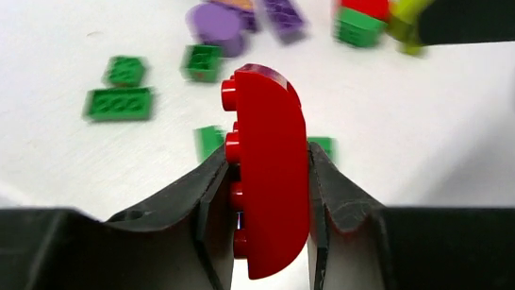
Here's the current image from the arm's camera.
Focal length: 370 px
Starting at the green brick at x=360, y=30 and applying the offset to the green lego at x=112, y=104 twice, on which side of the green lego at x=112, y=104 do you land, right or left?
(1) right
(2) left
2

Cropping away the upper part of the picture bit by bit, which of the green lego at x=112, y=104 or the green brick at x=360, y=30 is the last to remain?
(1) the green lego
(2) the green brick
1

